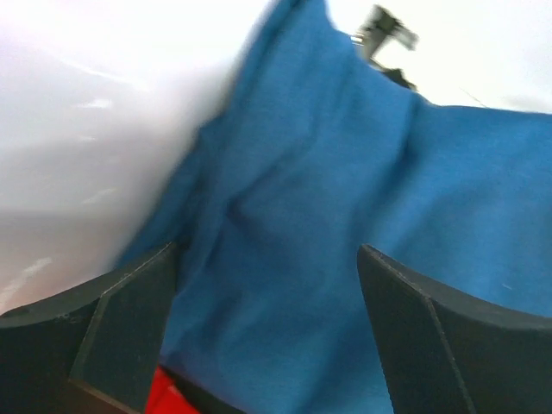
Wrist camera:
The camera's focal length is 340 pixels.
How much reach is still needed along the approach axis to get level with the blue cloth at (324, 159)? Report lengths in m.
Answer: 0.038 m
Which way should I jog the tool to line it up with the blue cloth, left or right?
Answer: right
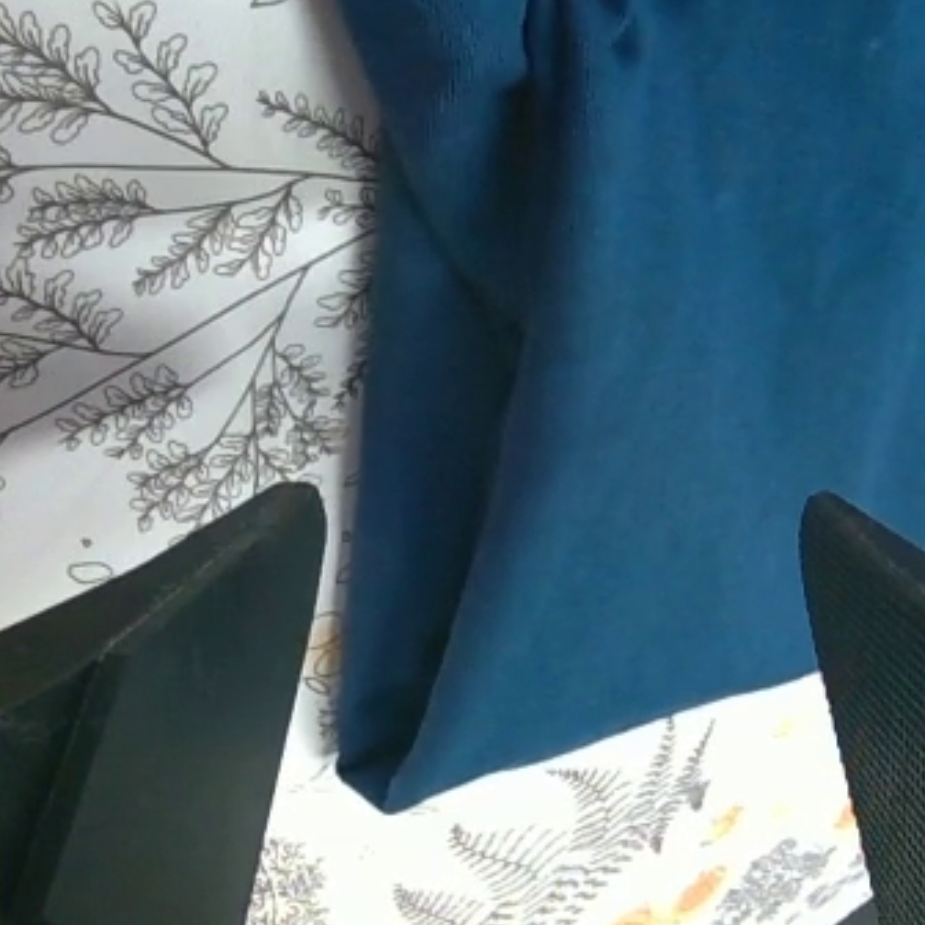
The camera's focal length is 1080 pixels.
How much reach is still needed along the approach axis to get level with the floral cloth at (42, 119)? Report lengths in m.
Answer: 0.026 m
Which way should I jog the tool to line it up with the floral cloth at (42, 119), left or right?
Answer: left
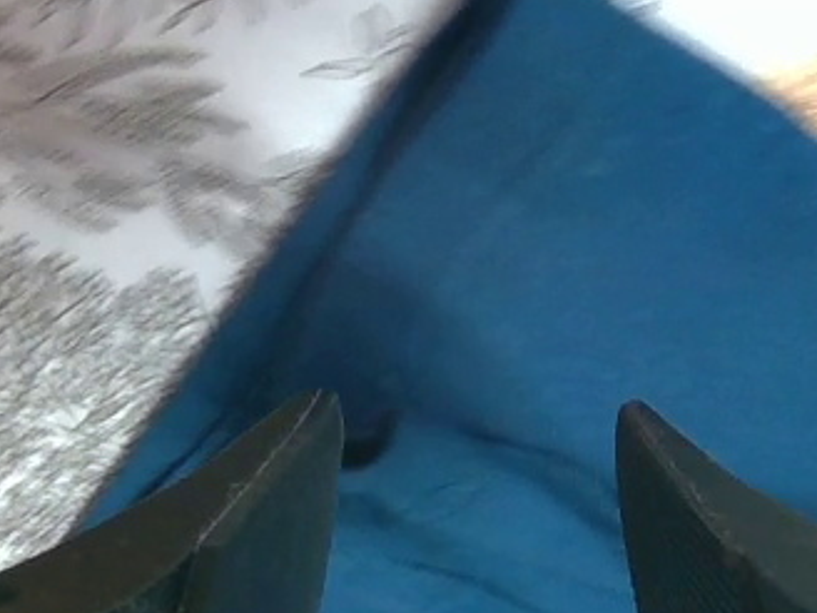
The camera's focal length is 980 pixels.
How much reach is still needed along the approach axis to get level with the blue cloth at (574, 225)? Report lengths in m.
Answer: 0.048 m
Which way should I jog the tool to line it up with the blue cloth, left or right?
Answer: right
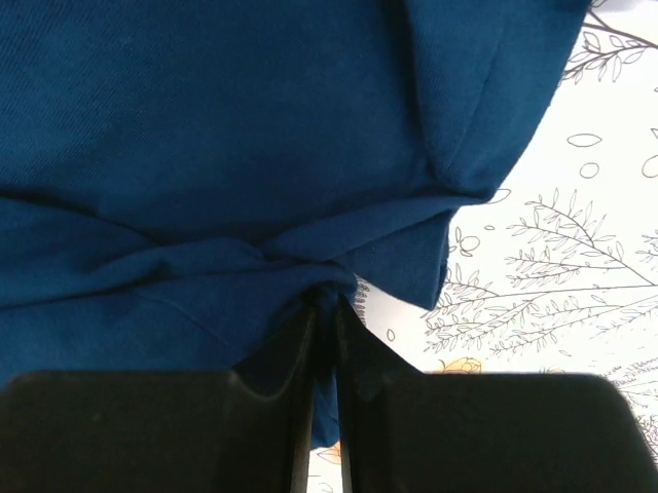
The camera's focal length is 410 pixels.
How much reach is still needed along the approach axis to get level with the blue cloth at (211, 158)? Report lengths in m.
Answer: 0.019 m
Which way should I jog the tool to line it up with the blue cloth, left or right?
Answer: left
